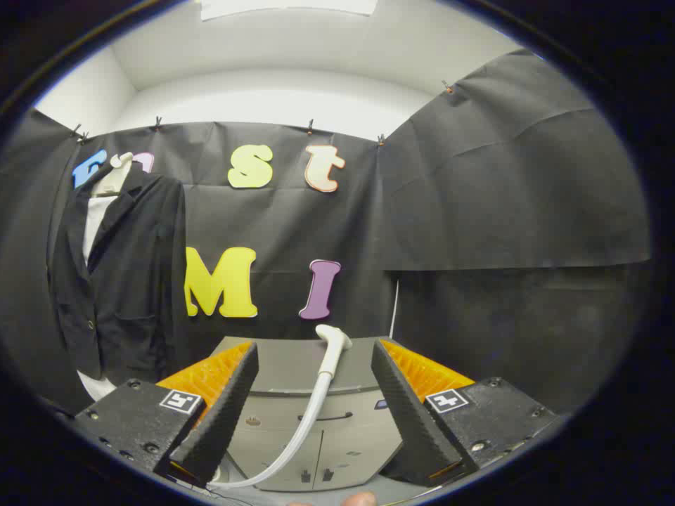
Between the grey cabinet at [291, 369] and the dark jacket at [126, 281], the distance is 0.434 meters.
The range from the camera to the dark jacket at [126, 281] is 0.314 meters.
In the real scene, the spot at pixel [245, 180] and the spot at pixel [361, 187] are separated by 0.528 meters, point to point.
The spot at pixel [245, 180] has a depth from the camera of 0.868 meters.
